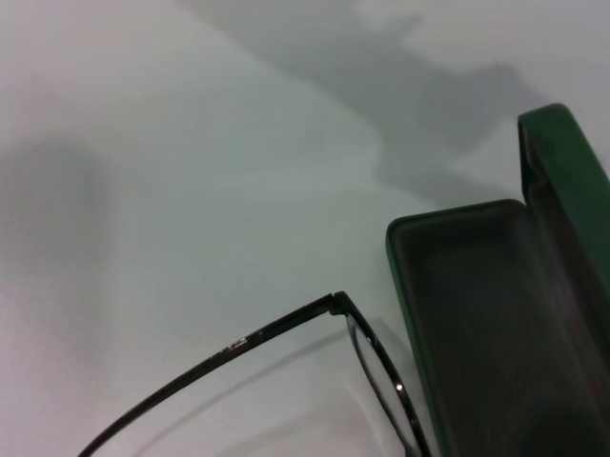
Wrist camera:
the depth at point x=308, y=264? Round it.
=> 10 inches
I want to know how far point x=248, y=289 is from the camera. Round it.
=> 10 inches
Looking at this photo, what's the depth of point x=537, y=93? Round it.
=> 11 inches
